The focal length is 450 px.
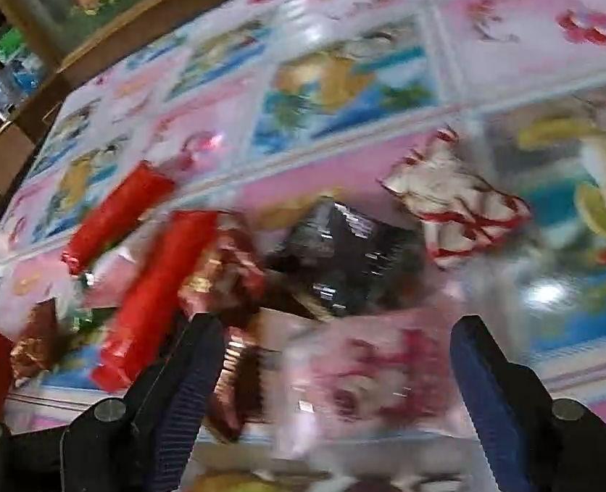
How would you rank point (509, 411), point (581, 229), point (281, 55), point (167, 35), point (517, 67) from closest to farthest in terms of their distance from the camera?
point (509, 411) < point (581, 229) < point (517, 67) < point (281, 55) < point (167, 35)

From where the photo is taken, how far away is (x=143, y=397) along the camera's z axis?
0.080 meters

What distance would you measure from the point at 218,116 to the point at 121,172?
109mm

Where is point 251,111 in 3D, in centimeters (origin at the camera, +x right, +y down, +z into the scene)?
(-3.9, -9.9, 32.0)

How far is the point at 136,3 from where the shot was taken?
1.183m

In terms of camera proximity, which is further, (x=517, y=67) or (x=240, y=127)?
(x=240, y=127)

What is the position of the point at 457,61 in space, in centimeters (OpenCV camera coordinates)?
(9.3, -11.1, 24.2)

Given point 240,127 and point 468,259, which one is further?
point 240,127

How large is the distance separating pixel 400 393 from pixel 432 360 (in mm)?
15

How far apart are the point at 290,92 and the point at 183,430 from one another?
0.904ft

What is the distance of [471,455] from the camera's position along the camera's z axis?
0.124 metres

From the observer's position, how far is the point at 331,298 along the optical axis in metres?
0.177

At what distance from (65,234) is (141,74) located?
0.274 metres

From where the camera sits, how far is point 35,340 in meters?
0.253

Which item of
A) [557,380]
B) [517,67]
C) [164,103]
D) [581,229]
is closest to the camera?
[557,380]

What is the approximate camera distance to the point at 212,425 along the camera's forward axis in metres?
0.164

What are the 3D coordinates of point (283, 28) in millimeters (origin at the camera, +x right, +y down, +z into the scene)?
(-21, -213, 401)

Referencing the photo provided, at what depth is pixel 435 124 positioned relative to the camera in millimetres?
220

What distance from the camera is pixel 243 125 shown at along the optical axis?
31.3cm

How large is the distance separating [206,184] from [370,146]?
11.4 centimetres

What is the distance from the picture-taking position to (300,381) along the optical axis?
0.474ft

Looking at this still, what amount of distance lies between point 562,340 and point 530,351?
1.2 centimetres

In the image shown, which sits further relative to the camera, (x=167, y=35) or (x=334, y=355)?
(x=167, y=35)
